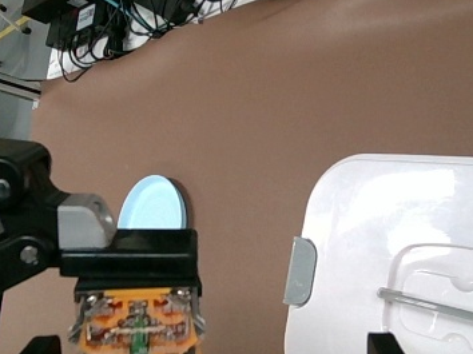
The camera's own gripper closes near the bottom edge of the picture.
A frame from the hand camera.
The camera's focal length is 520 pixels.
Please estimate the fingertips' distance from the switch at (138,345). [inches] Number only. 1.2
